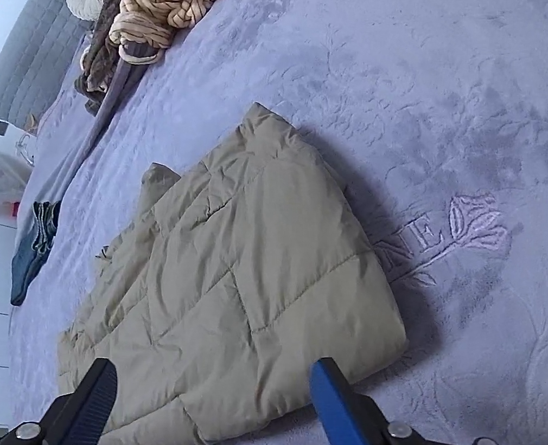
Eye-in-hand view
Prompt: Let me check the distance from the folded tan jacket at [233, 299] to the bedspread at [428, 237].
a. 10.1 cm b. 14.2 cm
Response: b. 14.2 cm

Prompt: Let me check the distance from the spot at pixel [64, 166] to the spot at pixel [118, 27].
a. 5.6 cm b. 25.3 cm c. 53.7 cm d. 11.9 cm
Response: c. 53.7 cm

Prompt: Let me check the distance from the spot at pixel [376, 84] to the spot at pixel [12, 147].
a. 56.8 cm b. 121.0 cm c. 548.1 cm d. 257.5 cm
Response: d. 257.5 cm

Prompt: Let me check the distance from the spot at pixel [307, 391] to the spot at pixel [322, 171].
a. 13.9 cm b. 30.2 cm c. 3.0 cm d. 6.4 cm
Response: a. 13.9 cm

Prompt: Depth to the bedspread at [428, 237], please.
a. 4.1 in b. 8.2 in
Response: b. 8.2 in

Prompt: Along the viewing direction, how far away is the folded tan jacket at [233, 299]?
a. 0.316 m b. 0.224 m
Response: b. 0.224 m

